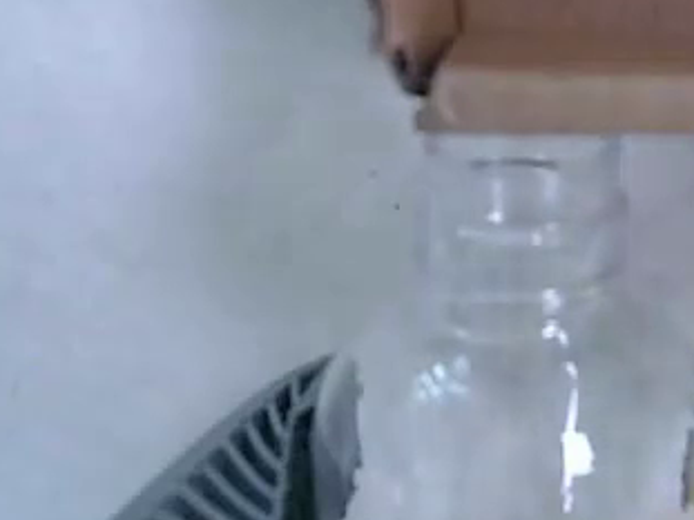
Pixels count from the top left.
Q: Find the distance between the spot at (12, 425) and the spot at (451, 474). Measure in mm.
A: About 63 mm
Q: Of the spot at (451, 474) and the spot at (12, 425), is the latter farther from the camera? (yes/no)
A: Yes
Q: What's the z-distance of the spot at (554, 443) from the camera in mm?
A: About 124 mm
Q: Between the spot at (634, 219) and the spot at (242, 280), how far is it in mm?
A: About 53 mm
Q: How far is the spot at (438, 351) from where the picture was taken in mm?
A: About 131 mm
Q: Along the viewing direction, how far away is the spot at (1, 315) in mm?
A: About 145 mm
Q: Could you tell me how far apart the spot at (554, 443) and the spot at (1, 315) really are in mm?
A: About 77 mm
